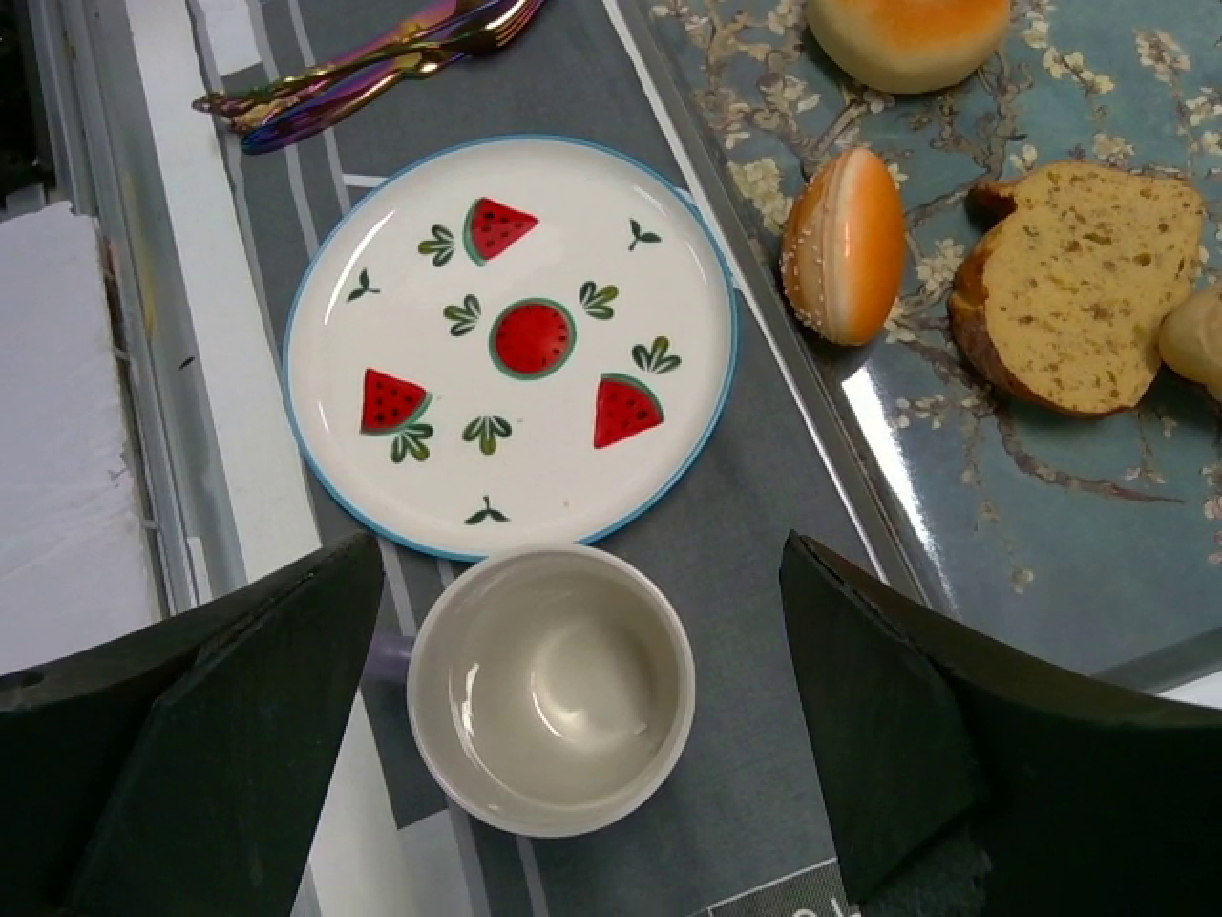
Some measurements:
Q1. At which pixel can you see a white cup, and how far away, in millimetres? It may not be in the frame, in which case answer "n/a".
A1. column 550, row 690, 297 millimeters

Q2. Would a 23 millimeters slot accommodate the small oval roll at column 844, row 247 widthwise? (Y/N)
It may not be in the frame, in which case answer "n/a".
A2. N

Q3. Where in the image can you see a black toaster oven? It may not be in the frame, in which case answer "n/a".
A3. n/a

